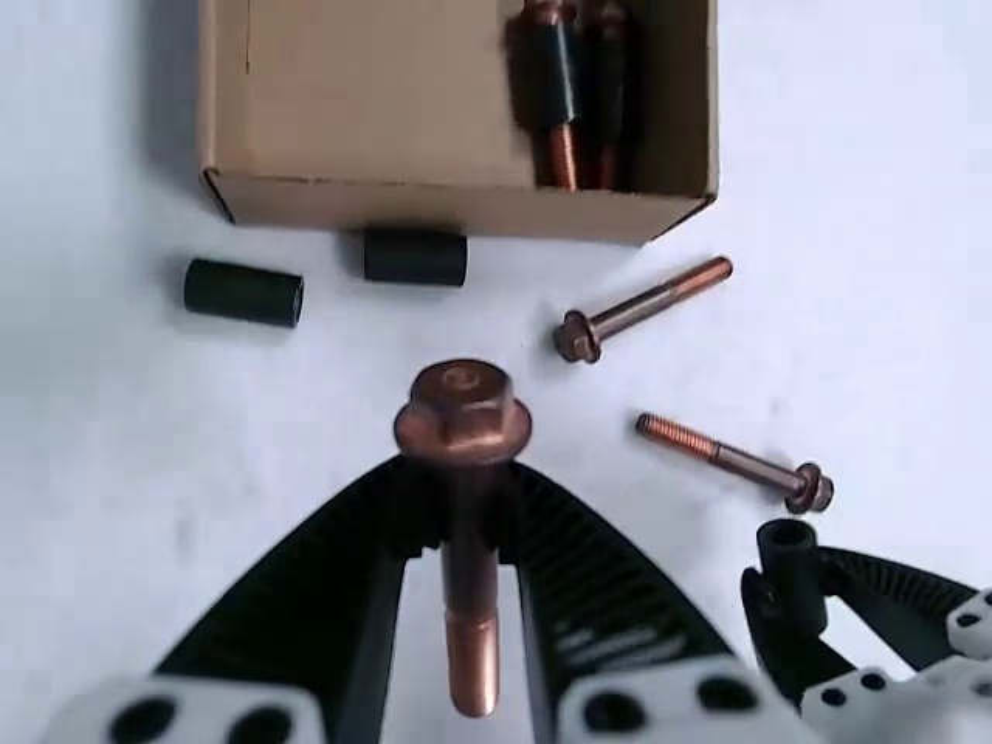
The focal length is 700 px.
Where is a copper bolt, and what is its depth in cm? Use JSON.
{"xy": [808, 489], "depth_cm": 27.0}
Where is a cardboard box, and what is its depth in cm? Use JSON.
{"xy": [352, 115], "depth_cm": 26.1}
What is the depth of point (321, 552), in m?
0.105
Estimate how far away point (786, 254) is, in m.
0.287
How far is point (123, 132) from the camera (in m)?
0.241
